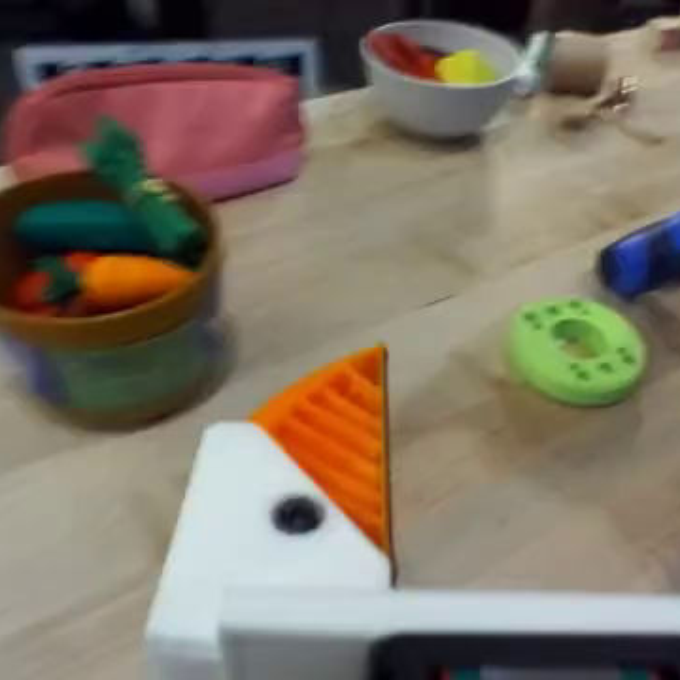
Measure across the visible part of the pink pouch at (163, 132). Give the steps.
Physical span ≈ 22.9 cm
Opposite edges: (2, 132), (303, 132)
Span in pixels = 303 - 2 = 301 px
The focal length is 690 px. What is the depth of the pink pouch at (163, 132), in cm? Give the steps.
Distance from the camera = focal length × physical span / span in pixels = 690 × 22.9 / 301 = 52.5 cm
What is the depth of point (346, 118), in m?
0.693
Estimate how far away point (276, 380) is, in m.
0.439
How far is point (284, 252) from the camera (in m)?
0.531
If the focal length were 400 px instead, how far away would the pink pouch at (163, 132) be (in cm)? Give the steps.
Distance from the camera = focal length × physical span / span in pixels = 400 × 22.9 / 301 = 30.4 cm
